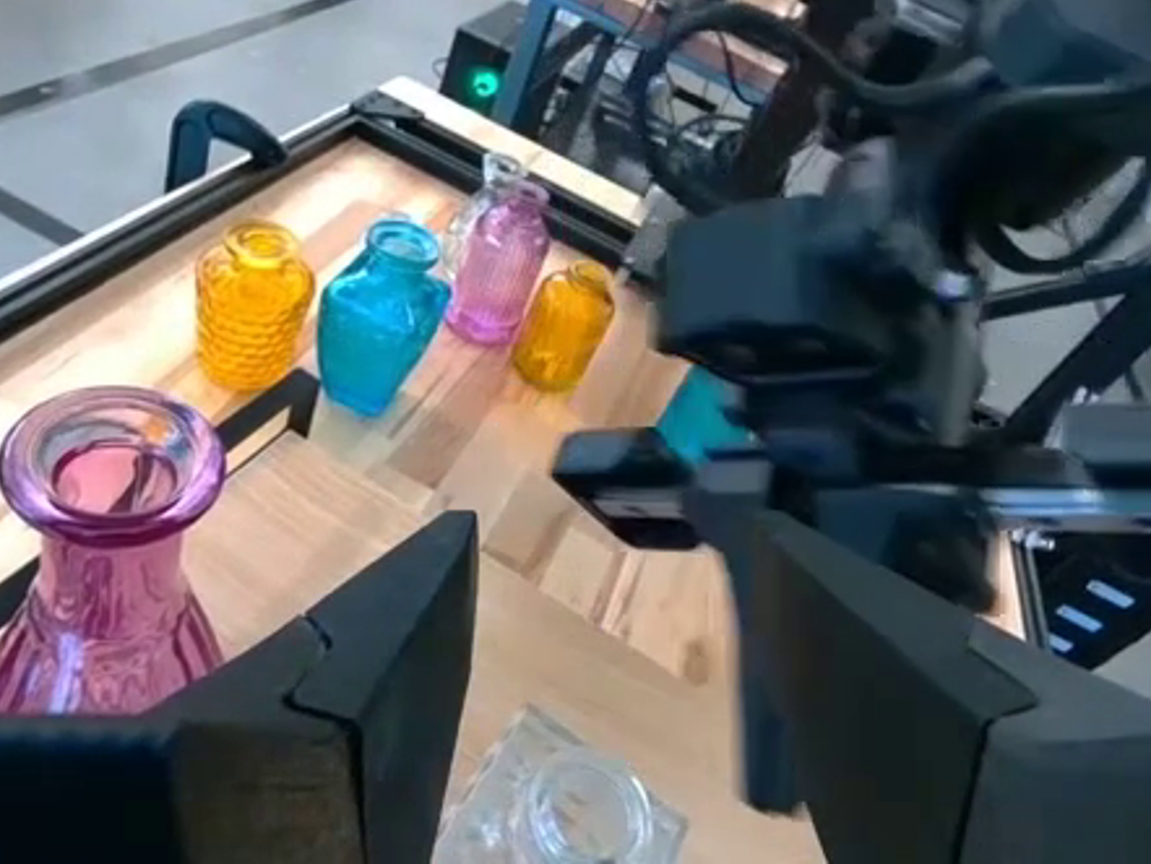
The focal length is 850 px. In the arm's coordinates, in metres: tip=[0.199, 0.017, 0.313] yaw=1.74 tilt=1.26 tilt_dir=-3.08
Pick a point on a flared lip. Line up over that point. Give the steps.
Flared lip: pixel (87, 526)
Spot straight below the gripper: below the image
Error right in the image ≈ -0.073 m
Error up in the image ≈ 0.014 m
Image right, in the arm's axes = (cos(yaw), sin(yaw)) = (cos(1.74), sin(1.74)) = (-0.168, 0.986)
Image up, in the arm's axes = (-sin(yaw), cos(yaw)) = (-0.986, -0.168)
Move = error right · image right + error up · image up = -0.073 · (-0.168, 0.986) + 0.014 · (-0.986, -0.168) = (-0.002, -0.074) m
New position = tip + move = (0.199, 0.017) + (-0.002, -0.074) = (0.197, -0.057) m
Distance to move = √((-0.002)² + (-0.074)²) = 0.074 m
Lined up before the move (within 0.02 m)? 0.074 ≥ 0.02, so no
